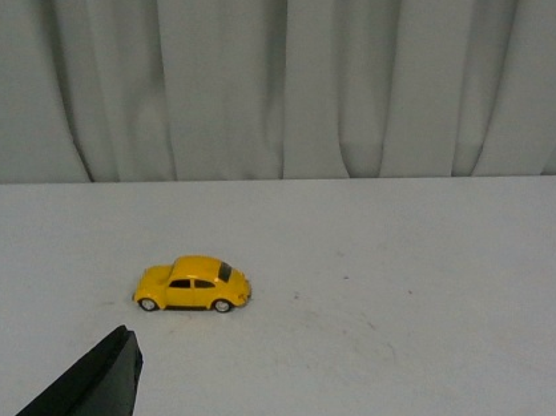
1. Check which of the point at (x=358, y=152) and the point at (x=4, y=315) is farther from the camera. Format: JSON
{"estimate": "point at (x=358, y=152)"}
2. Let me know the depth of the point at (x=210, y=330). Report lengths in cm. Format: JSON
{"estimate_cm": 48.1}
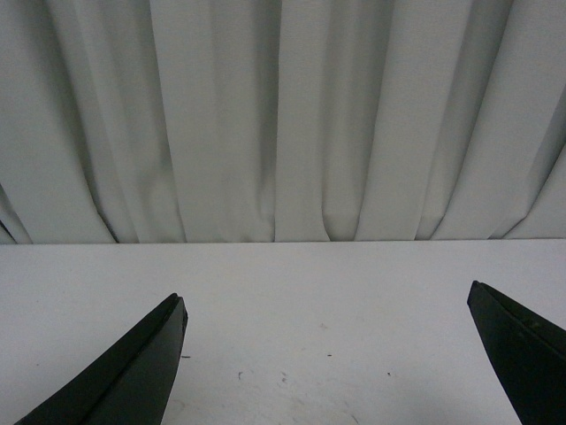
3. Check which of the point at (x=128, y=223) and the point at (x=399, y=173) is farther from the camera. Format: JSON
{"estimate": "point at (x=128, y=223)"}
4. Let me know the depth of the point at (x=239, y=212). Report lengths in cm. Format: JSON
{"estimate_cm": 54.7}
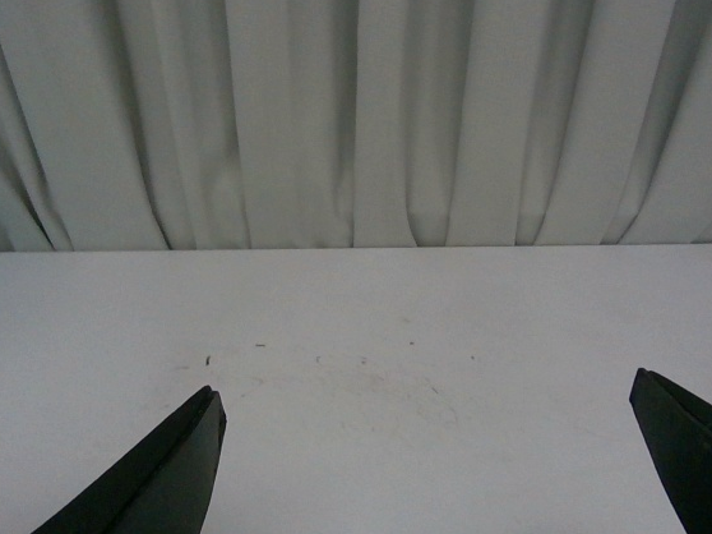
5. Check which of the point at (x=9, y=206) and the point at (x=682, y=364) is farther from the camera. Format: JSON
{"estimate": "point at (x=9, y=206)"}
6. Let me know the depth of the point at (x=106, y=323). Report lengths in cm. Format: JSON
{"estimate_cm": 58.3}
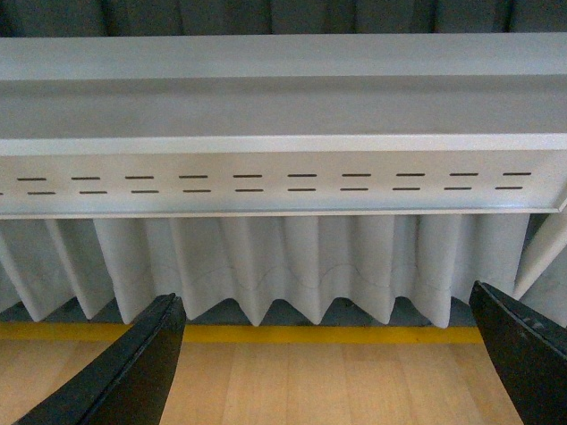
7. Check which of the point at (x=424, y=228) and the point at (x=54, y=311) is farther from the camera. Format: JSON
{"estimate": "point at (x=54, y=311)"}
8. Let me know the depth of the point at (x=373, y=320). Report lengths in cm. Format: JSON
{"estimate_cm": 79.1}
